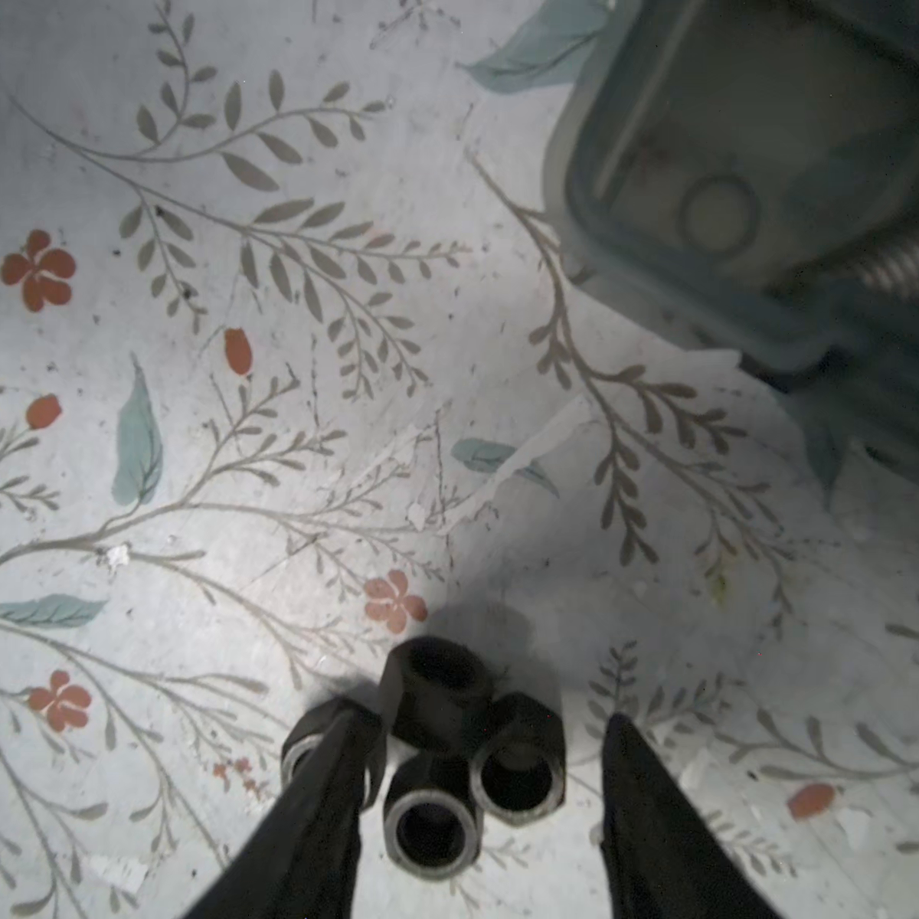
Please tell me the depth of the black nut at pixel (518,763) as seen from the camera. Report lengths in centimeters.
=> 11.1 cm
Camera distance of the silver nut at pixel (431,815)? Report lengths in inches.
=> 4.5 in
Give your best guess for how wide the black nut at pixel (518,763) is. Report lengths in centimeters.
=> 1.9 cm
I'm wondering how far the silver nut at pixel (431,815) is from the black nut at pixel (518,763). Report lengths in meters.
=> 0.023 m
